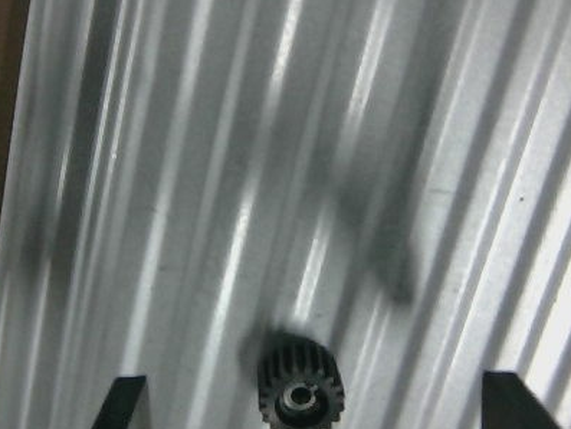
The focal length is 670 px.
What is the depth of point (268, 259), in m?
0.168
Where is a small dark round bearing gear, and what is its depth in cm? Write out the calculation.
Position in the image: (299, 387)
Edge pixels: (260, 390), (343, 385)
Span in the image = sqrt((343 - 260)^2 + (390 - 385)^2) = 83 px
Actual span ≈ 2.0 cm
Distance = focal length * actual span / span in the image = 670 * 2.0 / 83 = 16.1 cm
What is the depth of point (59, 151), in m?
0.159
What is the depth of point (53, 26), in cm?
15.2
